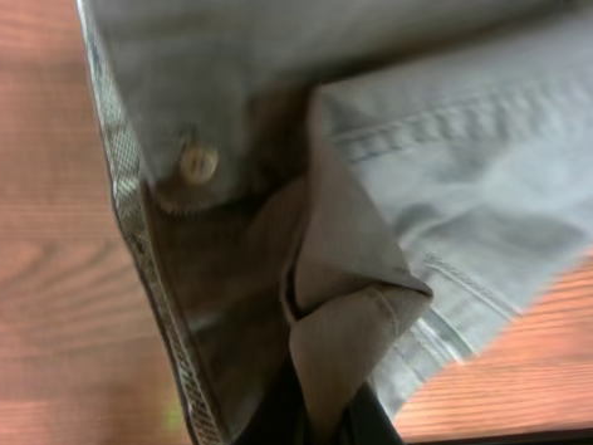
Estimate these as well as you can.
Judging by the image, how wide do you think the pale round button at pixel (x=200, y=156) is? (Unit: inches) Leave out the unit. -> 0.6
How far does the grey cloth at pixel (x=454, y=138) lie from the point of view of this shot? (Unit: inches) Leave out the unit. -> 7.5
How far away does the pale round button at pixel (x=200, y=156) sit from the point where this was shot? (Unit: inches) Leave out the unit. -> 7.0
